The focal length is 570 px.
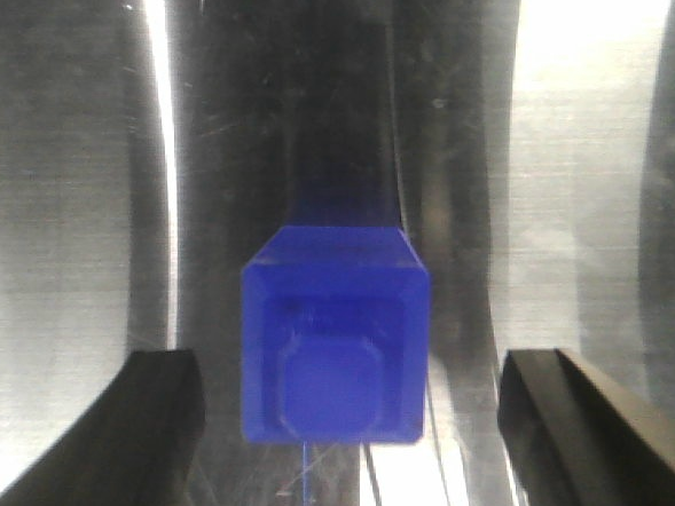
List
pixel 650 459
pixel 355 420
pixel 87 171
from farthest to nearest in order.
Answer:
pixel 87 171 → pixel 355 420 → pixel 650 459

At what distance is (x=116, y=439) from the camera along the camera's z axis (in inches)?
3.43

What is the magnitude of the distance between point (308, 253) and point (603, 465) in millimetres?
84

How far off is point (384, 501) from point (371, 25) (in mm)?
167

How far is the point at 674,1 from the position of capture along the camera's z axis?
183 mm

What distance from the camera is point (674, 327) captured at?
20.0cm

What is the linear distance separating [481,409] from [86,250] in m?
0.15

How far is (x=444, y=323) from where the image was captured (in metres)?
0.20

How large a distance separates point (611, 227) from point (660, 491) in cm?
13.9

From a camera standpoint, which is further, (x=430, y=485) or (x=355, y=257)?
(x=430, y=485)

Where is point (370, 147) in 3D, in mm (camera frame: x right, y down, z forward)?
(11, -36, 191)

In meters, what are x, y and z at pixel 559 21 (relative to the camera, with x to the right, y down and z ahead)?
(0.072, -0.075, 0.182)

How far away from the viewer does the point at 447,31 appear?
183mm

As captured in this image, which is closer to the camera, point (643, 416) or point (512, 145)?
point (643, 416)

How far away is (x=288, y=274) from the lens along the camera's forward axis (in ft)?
0.42

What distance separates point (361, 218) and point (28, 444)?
14.2cm

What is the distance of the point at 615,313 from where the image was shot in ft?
0.65

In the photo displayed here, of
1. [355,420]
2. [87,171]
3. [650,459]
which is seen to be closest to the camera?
[650,459]

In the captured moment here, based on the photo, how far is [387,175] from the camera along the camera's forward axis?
0.631 feet

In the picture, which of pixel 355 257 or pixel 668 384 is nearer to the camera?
pixel 355 257

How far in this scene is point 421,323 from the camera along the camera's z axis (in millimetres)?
131

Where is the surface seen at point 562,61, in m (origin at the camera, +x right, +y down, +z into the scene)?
(0.074, -0.063, 0.185)

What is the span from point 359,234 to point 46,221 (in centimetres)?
10.4
